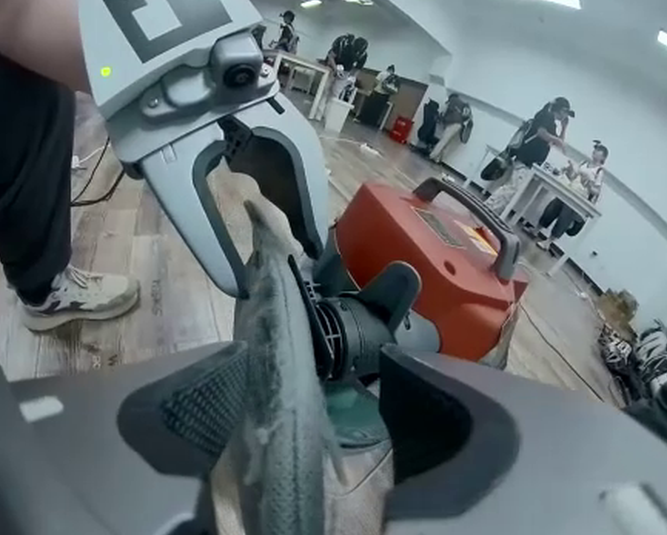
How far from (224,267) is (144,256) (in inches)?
23.28

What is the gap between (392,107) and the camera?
4750mm

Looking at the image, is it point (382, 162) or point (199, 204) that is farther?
point (382, 162)

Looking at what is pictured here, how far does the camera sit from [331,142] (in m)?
2.160

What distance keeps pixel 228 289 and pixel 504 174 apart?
3.160 meters

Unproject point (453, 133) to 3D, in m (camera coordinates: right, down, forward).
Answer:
(2.339, -2.473, 3.713)

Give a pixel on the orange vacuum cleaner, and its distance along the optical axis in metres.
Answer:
(439,250), 0.199 metres

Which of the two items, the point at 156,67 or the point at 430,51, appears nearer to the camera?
the point at 156,67

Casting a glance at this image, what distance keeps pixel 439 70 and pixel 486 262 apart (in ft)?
18.422

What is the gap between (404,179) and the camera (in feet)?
6.974

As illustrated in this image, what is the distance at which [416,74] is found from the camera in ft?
13.081

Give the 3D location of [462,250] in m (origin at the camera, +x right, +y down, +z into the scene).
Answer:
(0.131, -0.014, 0.219)

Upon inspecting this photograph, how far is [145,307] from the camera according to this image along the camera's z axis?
17.17 inches

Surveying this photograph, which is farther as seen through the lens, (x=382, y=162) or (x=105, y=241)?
(x=382, y=162)

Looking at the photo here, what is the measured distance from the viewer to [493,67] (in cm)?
289.3

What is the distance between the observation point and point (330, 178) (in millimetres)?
1400

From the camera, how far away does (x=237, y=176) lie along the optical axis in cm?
98.7
